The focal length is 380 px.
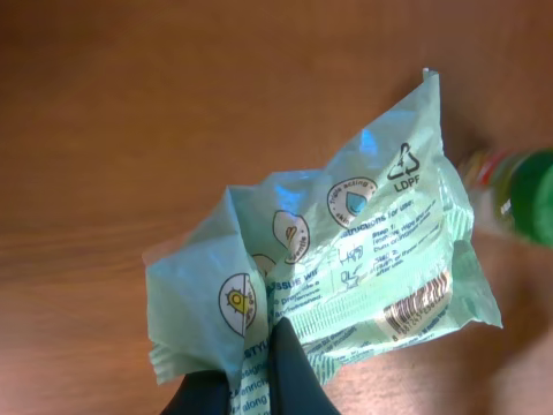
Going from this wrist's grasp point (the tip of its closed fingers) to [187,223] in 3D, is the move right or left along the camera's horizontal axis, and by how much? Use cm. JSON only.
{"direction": "left", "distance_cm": 5.9}

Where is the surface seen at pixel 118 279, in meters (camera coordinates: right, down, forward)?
(-0.114, 0.052, 0.263)

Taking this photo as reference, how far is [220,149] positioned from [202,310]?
20.4 cm

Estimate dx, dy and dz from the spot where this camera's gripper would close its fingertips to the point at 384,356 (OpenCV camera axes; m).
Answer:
(0.098, 0.093, 0.228)

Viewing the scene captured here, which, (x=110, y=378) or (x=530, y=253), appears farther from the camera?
(x=530, y=253)

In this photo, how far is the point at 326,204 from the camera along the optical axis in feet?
0.313

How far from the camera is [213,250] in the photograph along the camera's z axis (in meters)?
0.080

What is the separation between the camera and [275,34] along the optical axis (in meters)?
0.269

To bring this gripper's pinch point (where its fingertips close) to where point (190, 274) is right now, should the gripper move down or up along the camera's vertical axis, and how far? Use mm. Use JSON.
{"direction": "up", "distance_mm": 20}

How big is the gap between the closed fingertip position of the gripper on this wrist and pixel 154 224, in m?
0.189

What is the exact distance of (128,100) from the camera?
0.821 ft

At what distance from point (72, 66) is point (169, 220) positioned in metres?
0.122

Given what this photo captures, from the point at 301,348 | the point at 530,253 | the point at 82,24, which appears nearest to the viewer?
the point at 301,348

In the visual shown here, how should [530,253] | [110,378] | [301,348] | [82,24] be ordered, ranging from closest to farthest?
[301,348]
[82,24]
[110,378]
[530,253]

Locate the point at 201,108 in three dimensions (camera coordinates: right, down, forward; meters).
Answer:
(-0.054, -0.070, 0.262)

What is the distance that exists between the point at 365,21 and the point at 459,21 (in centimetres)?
7.9

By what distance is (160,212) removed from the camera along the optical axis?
0.867ft

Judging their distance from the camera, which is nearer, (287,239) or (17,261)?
(287,239)

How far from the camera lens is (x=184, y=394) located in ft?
0.200

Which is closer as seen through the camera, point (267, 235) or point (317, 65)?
point (267, 235)

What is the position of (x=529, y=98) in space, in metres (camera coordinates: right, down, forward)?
(0.213, -0.092, 0.325)

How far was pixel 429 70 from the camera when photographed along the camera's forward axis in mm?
292

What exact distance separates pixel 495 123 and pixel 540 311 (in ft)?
0.593

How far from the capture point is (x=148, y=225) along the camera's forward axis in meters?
0.263

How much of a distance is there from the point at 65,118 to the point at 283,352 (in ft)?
0.774

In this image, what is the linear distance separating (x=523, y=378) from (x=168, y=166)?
37.7cm

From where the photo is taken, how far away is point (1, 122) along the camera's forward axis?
0.764 feet
